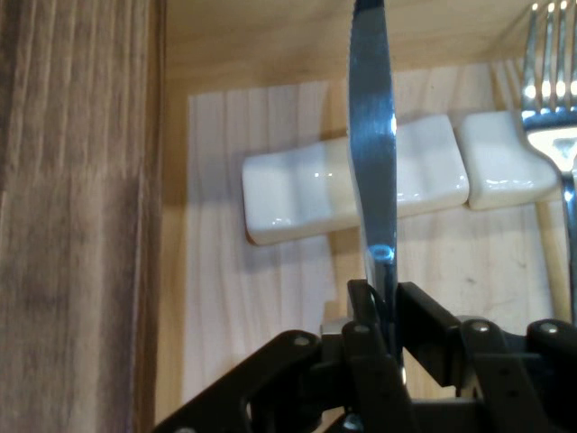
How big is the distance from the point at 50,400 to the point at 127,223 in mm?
56

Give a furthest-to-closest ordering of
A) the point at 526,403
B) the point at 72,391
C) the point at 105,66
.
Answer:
the point at 105,66
the point at 72,391
the point at 526,403

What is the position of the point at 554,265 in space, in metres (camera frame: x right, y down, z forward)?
(0.120, 0.022, 0.248)

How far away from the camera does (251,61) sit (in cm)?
27.0

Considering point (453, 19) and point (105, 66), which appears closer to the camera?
point (105, 66)

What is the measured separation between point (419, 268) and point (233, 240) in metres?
0.09

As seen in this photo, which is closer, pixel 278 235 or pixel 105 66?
pixel 105 66

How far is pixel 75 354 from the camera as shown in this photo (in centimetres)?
16.3

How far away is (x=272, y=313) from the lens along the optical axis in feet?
0.87

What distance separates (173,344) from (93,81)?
0.453 feet

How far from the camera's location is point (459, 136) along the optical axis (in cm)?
25.6

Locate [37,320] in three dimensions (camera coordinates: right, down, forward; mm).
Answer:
(-77, 32, 168)

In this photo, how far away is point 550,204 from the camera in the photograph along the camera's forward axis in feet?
0.83

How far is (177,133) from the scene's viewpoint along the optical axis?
299 mm

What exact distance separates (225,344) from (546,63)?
194 mm

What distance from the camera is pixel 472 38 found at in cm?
25.7

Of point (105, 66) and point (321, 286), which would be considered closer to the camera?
point (105, 66)

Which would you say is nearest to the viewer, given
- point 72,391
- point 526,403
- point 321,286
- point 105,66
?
point 526,403

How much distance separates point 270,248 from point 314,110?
0.08 meters

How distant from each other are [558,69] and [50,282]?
0.22 meters

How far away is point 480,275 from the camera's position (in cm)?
25.3

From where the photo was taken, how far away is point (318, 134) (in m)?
0.28

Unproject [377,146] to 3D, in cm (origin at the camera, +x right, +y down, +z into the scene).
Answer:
(2.8, -2.2, 17.2)
